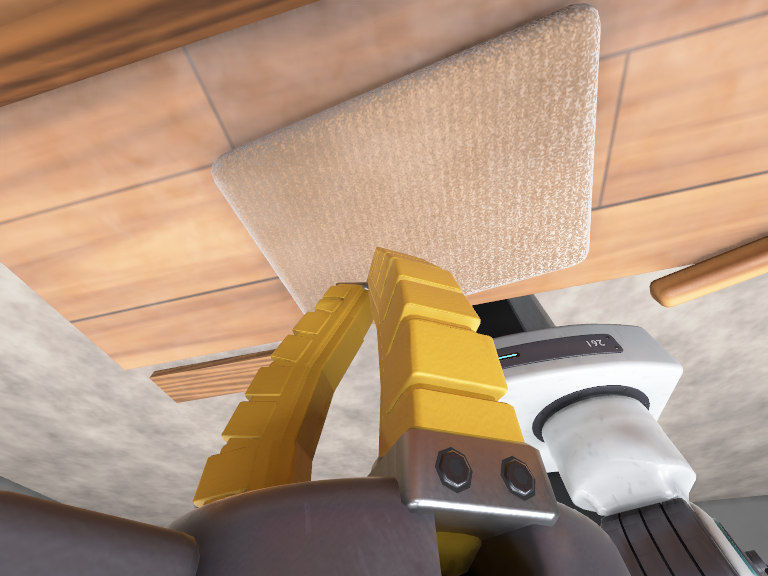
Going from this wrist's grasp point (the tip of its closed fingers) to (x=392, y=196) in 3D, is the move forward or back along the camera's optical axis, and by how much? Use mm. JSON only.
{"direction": "forward", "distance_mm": 124}

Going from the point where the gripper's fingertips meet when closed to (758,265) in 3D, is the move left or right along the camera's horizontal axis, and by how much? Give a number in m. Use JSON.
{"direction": "right", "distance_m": 0.398}

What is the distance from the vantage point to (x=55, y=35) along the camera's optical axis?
0.13 m

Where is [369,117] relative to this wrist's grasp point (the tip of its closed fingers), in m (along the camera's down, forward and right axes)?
(-0.132, 0.089, -0.009)

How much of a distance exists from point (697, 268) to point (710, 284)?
21mm

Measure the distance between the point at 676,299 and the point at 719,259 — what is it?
0.199 ft

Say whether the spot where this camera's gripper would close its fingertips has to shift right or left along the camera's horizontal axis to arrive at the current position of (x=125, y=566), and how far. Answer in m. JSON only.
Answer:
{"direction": "left", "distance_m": 0.022}

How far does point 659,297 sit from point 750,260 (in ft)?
0.28

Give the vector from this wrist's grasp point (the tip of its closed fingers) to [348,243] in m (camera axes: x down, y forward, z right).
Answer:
(-0.045, 0.150, -0.033)

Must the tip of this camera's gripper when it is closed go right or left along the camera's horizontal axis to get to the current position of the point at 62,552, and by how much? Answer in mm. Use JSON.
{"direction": "left", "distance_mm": 25}

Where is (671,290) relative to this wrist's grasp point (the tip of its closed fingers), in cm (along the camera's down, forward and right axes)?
(0.1, 20.0, 32.8)

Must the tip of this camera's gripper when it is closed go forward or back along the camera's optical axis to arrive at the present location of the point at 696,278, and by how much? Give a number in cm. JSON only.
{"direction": "forward", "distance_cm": 19.4}

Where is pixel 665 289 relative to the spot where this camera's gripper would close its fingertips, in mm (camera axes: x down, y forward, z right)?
(0, 204, 324)

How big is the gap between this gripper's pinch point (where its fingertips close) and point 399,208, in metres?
0.15

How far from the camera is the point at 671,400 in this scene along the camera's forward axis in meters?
1.98

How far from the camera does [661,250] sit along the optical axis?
1.117ft

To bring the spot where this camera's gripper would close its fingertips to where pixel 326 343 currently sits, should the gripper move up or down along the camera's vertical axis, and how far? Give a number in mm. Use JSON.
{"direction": "down", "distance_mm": 19}

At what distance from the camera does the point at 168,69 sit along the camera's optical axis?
239 mm

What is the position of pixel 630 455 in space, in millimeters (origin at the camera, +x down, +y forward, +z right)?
(183, 328, 269)

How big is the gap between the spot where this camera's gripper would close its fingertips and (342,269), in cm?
17.4
